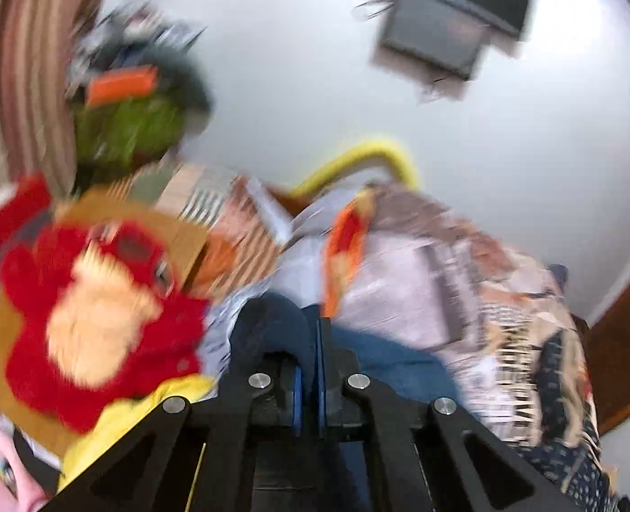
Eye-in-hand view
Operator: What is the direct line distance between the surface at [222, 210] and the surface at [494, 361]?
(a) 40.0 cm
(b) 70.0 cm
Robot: b
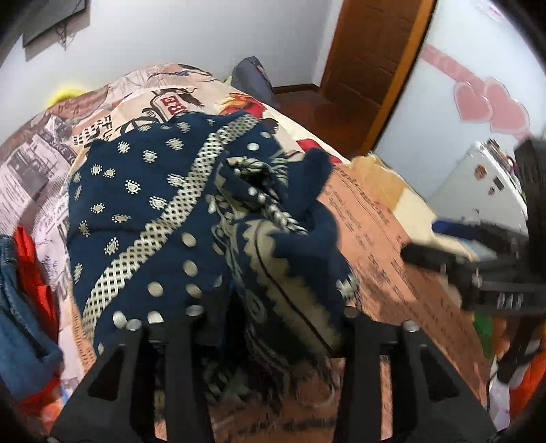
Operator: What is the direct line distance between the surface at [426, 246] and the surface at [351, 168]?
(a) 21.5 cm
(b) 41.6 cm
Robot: a
